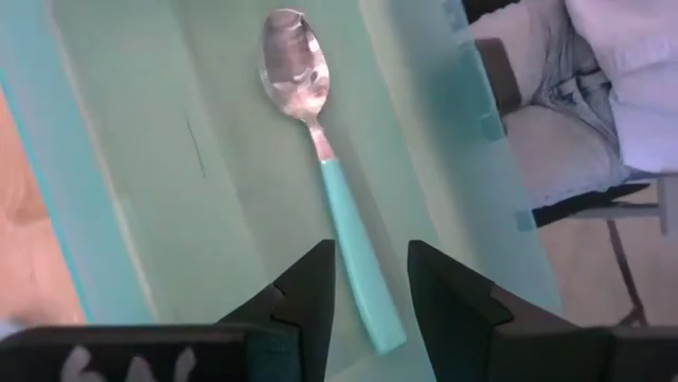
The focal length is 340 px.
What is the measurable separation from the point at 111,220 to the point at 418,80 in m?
0.19

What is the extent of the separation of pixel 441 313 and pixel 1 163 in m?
0.17

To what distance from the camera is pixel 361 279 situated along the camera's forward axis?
0.18 meters

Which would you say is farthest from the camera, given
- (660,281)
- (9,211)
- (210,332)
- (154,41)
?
(660,281)

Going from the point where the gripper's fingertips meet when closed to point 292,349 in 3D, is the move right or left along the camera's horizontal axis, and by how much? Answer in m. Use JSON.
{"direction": "left", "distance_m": 0.018}

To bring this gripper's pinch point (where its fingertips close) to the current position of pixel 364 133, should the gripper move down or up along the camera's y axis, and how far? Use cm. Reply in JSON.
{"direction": "up", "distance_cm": 5.6}

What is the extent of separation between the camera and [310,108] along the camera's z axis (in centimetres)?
18.6

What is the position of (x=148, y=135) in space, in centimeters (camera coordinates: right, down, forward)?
(-9.0, -2.8, 15.9)

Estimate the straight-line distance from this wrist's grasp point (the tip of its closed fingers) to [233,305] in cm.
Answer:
9.2

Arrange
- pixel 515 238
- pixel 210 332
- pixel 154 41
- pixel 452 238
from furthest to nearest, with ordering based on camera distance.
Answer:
pixel 452 238 > pixel 515 238 > pixel 154 41 > pixel 210 332

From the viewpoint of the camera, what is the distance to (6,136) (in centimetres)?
13.8

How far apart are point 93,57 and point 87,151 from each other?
0.04 metres

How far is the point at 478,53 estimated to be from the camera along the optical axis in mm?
193

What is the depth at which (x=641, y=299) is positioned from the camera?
1.42 meters

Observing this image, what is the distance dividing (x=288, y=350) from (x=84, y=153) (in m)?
0.15

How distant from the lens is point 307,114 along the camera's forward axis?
186 millimetres

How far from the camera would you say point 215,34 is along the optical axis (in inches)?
6.97

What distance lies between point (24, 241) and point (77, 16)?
0.10 metres

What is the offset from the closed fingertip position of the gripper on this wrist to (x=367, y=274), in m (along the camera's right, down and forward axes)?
(0.003, 0.023, 0.071)

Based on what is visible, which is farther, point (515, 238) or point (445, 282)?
point (515, 238)

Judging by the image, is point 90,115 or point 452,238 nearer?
point 90,115

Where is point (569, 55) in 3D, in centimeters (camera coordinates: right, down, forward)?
(22.0, -13.4, 32.8)

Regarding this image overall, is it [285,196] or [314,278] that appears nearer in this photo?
[314,278]

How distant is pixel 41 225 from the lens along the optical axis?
0.14m

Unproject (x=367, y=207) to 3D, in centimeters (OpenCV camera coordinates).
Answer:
(1.5, 0.8, 20.1)

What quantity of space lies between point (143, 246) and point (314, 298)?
11.9 centimetres

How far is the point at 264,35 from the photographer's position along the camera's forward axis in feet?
0.56
